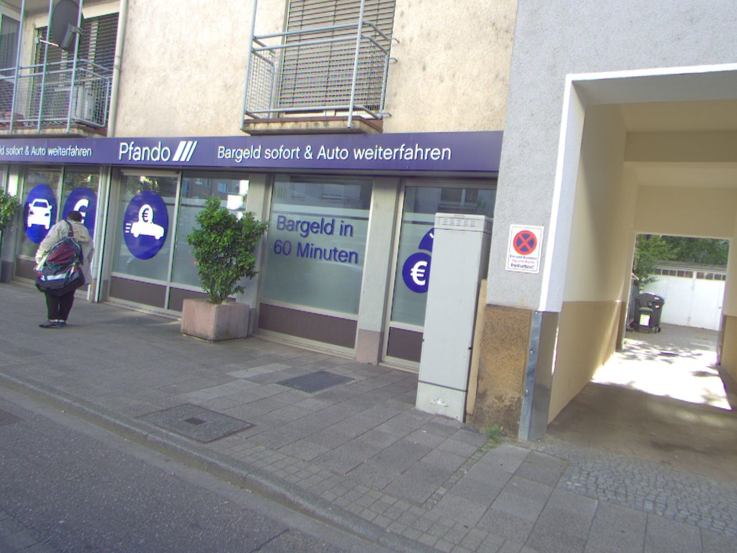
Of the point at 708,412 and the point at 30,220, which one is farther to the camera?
the point at 30,220

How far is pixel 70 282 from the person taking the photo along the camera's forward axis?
276 inches

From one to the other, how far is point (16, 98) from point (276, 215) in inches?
278

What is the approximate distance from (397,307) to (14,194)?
9.39m

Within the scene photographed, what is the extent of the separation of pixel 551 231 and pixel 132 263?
795 cm

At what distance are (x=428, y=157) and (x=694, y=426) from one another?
13.9 feet

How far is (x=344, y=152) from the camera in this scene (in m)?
6.68

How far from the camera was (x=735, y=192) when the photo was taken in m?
12.3

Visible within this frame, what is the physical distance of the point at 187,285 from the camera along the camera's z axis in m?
9.04

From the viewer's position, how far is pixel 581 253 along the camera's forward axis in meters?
5.81

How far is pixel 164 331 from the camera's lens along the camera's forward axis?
7.81m

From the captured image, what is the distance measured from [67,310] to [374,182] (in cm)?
461

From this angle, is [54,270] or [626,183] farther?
[626,183]

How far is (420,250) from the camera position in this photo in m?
6.74

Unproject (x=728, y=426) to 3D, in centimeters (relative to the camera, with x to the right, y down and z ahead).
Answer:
(431, 172, 604)

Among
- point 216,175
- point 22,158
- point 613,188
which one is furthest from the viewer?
point 22,158

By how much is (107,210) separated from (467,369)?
783 centimetres

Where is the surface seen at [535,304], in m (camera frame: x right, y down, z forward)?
(1.47, 0.24, 4.51)

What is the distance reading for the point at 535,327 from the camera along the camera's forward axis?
4487 mm

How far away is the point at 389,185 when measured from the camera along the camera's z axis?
22.6 feet

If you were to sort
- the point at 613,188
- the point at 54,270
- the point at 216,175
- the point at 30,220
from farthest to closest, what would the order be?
the point at 30,220
the point at 216,175
the point at 613,188
the point at 54,270

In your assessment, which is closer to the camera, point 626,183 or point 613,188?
point 613,188

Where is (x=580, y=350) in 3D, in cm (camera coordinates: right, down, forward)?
(274, 92, 661)
